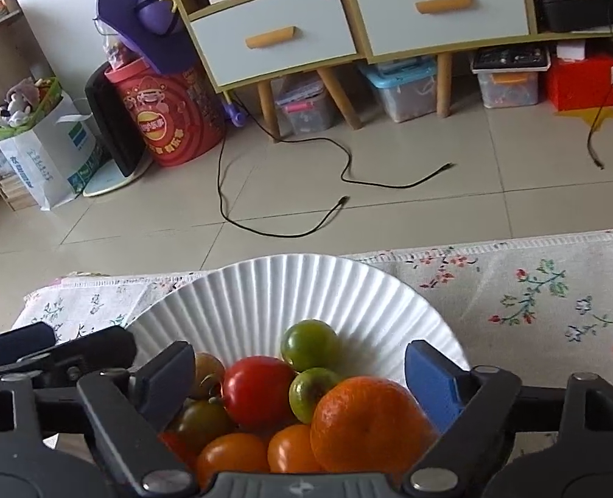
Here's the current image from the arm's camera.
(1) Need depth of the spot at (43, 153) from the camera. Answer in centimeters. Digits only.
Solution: 126.0
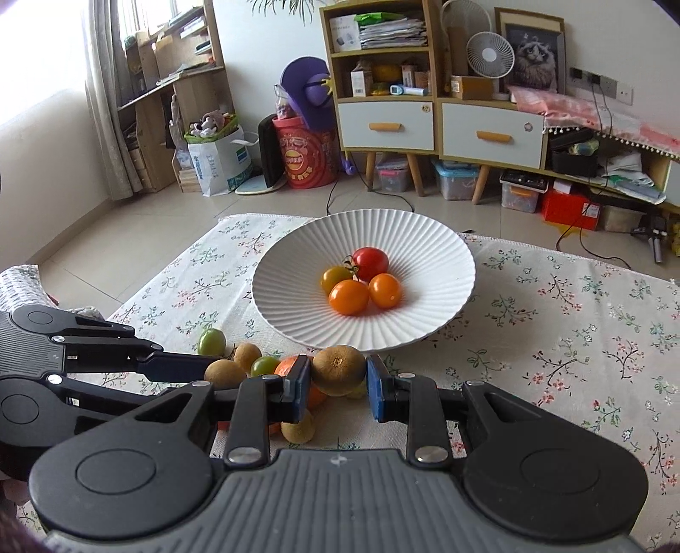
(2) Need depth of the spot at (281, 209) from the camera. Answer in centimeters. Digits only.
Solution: 125.9
